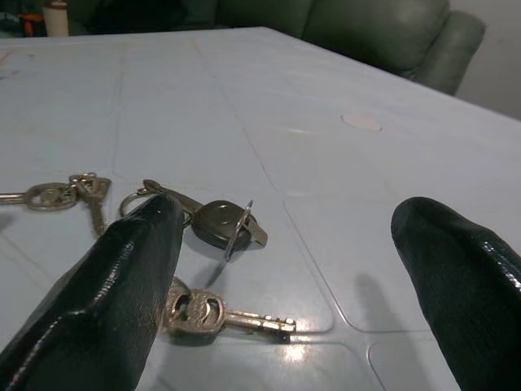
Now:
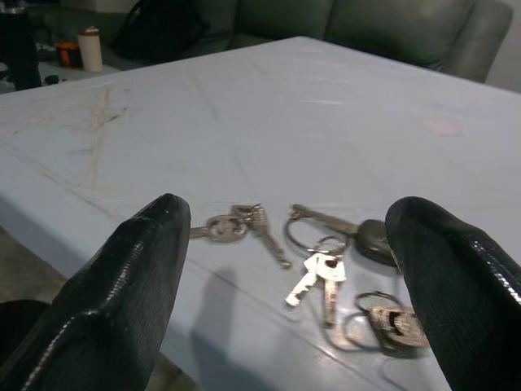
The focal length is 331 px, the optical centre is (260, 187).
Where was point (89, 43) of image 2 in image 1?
[56, 16]
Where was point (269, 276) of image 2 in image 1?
[75, 249]
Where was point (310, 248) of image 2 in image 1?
hidden
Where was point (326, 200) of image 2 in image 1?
[191, 180]
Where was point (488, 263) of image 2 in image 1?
on the gripper
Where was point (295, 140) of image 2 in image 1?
[195, 121]
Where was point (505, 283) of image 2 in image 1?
on the gripper
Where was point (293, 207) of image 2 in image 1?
[144, 182]
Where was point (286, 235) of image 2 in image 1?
[121, 210]
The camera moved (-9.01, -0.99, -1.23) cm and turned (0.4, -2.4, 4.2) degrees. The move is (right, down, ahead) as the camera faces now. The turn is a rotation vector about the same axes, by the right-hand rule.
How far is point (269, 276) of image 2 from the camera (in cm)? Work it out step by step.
Same point in image 1: (75, 249)
Lens distortion: small
Corrected for the turn = (75, 249) rotated by (-0.4, 2.4, -4.2) degrees = (97, 263)
Disparity in x = 97 - 269 = -172 px
Pixels from centre = 97 - 260 = -163 px
Depth = (focal length × move right - pixels from centre × move ahead) / disparity = (331 × (-9.01) - (-163) × (-1.23)) / (-172) = (-2982.31 - 200.49) / (-172) = -3182.8 / (-172) = 18.5 cm
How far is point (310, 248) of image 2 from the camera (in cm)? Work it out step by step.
Same point in image 1: hidden, so can't triangulate
Depth by eye ≈ 20.3 cm
